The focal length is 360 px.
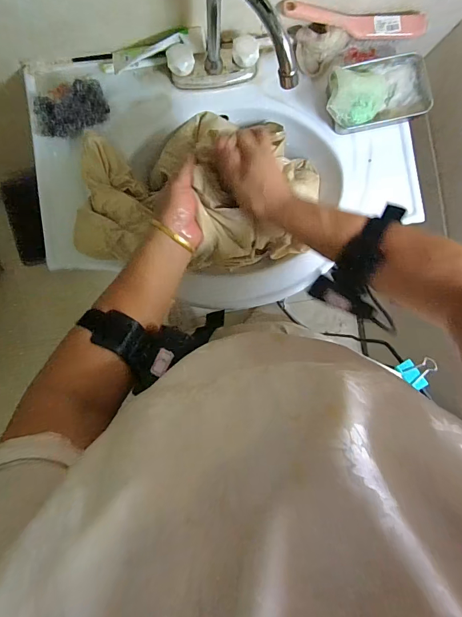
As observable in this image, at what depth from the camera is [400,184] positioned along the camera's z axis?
0.56 metres

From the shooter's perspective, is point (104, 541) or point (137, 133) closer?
point (104, 541)

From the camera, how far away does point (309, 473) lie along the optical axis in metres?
0.19

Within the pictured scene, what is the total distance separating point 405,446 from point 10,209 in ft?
4.02

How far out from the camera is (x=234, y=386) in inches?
10.72

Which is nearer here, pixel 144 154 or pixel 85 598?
pixel 85 598

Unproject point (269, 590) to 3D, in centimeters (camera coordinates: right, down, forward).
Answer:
(1.5, 10.7, 15.8)

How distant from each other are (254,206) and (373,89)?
319 mm

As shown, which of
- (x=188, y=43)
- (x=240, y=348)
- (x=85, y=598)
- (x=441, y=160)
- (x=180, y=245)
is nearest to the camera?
(x=85, y=598)

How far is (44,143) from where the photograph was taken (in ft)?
1.74

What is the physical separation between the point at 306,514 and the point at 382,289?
247 mm

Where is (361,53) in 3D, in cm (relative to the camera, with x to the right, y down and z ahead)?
(21.5, -41.9, 54.2)

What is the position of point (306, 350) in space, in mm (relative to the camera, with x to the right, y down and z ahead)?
(69, 35, 342)

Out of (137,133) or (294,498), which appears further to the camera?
(137,133)

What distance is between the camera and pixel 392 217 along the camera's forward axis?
35.2 centimetres

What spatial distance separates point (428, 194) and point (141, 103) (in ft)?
2.05

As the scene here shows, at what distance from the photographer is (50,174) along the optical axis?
54.6 centimetres

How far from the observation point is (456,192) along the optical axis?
0.70 meters

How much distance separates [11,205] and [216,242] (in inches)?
36.79

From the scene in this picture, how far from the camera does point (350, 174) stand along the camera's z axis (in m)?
0.56

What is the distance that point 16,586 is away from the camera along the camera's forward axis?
16.4cm

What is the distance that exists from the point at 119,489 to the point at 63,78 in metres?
0.61

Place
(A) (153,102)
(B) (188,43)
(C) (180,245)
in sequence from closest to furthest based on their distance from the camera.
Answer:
(C) (180,245) < (B) (188,43) < (A) (153,102)
